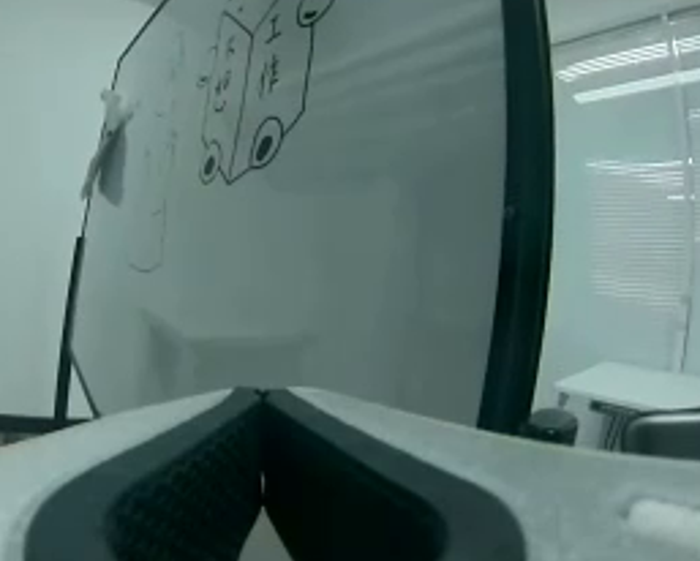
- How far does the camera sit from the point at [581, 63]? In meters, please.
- Around 1.946 m
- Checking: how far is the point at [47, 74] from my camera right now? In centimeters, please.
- Around 161.2 cm
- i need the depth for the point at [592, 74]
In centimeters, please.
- Around 191.2 cm
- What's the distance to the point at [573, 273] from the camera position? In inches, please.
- Around 80.0 in
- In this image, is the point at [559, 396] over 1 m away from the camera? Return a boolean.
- True
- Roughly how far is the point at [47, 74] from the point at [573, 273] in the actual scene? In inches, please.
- Around 115.3 in
